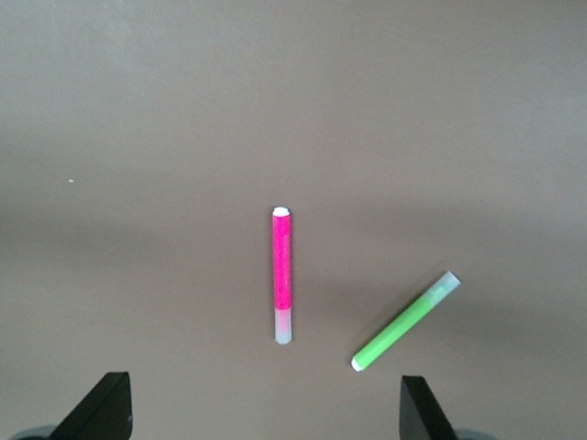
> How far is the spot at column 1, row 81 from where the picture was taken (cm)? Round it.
~41 cm
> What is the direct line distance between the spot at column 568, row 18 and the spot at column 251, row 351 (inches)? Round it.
~16 in
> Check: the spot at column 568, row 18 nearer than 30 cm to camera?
no
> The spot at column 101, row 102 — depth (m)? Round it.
~0.41 m
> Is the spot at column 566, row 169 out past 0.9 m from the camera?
no
